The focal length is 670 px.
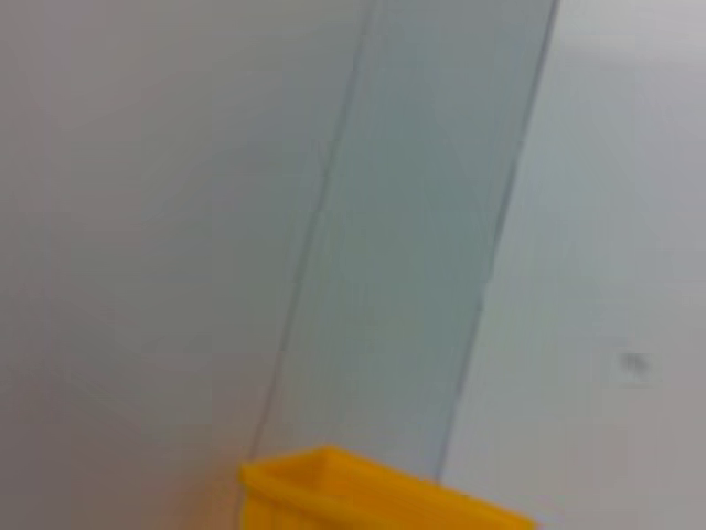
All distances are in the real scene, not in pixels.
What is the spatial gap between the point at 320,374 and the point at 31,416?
28.4 cm

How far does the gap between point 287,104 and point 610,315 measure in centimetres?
53.6

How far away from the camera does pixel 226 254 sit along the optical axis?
487 mm

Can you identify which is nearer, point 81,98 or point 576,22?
point 81,98

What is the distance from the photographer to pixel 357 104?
0.59m

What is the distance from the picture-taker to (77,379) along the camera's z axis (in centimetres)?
40.5

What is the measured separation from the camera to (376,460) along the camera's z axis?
75.1 cm

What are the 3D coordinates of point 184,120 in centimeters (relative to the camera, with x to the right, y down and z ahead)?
(-10.3, -9.5, 43.3)

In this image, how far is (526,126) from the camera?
3.010 ft

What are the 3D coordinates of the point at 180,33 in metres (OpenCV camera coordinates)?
(-0.102, -0.145, 0.419)

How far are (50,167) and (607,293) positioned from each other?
695mm

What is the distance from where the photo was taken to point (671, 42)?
2.819 ft

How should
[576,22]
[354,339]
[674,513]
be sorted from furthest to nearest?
[576,22] → [674,513] → [354,339]

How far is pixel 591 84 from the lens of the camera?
893 mm

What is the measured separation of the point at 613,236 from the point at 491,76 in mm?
257

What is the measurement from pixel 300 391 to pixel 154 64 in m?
0.31

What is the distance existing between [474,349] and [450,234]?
0.20 m

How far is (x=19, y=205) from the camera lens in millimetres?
355

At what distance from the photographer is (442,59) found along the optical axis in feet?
2.29

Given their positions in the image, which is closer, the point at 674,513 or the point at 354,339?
the point at 354,339

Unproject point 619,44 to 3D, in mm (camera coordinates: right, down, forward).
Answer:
(357, -291, 885)

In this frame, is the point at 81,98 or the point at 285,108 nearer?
the point at 81,98

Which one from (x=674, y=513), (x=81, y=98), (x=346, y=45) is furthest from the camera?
(x=674, y=513)
